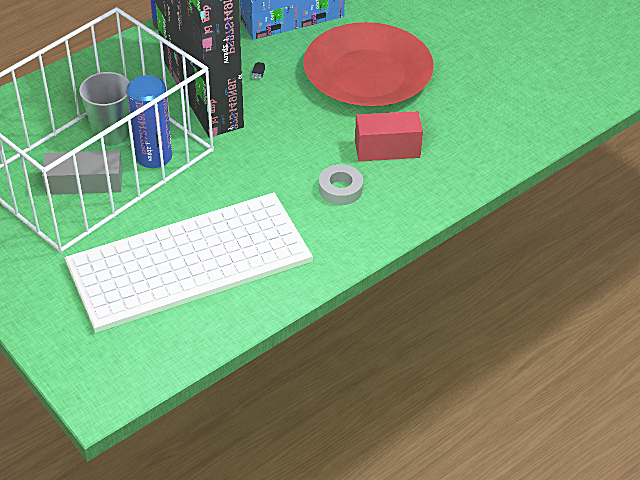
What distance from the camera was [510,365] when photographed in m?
2.326

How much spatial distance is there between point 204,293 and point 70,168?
281mm

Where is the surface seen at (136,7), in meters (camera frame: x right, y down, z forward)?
(-0.450, -0.571, 3.047)

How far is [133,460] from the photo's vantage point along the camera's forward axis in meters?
2.174

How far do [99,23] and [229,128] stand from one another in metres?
1.300

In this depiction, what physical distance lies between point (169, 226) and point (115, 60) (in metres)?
0.383

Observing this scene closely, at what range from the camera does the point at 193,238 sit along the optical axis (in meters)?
1.657

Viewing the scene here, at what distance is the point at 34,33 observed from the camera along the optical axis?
9.753 ft

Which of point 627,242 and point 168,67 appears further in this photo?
point 627,242

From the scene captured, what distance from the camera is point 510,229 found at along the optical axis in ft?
8.404

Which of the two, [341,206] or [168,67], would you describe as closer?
[341,206]

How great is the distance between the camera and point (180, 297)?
1.592 meters

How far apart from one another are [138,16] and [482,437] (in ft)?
4.629

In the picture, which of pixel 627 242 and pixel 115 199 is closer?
pixel 115 199

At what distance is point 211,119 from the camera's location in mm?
1791

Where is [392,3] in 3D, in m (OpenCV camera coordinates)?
(0.119, -0.389, 2.040)

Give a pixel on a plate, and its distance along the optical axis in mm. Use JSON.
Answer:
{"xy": [368, 64], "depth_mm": 1927}

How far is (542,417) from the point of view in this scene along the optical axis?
2.248 m
